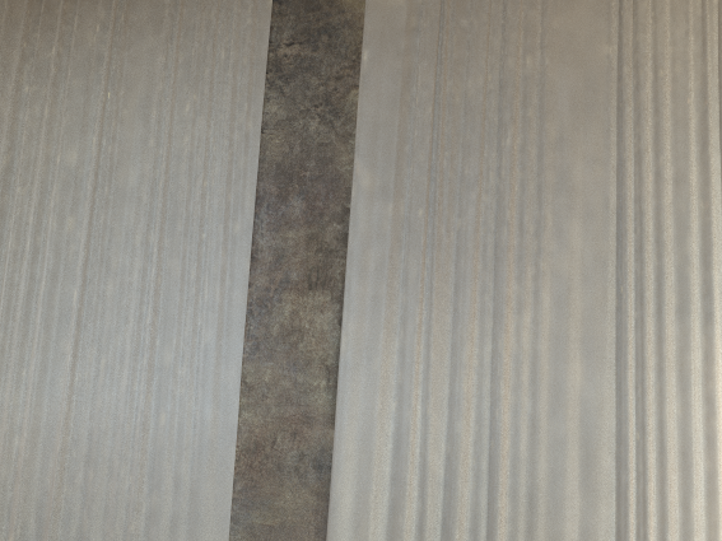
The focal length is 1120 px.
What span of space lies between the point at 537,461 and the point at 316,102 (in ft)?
13.8

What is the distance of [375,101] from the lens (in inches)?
442

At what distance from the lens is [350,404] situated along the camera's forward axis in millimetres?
10192

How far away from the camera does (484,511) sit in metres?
9.87

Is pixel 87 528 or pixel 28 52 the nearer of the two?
pixel 87 528

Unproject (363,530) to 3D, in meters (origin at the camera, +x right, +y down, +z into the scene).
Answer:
(0.02, 2.30, 9.79)

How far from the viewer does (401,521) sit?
32.0 feet

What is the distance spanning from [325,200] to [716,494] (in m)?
4.56

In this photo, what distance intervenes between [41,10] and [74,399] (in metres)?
4.16

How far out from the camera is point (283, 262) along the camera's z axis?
10.9m

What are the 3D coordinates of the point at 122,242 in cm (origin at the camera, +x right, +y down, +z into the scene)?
(-229, -26, 1078)

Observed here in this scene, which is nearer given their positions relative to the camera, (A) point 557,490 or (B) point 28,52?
(A) point 557,490

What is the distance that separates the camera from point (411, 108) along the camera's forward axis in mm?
11244

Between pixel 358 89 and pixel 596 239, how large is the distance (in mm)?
2835

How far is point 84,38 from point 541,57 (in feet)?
15.1

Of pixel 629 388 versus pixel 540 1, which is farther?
pixel 540 1

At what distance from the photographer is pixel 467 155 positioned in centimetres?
1097

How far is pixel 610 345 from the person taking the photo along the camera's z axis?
10.3 m

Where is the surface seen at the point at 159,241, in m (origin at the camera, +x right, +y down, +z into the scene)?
(-1.93, -0.28, 10.75)

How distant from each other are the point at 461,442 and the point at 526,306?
4.76ft

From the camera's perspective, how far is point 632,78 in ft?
37.0
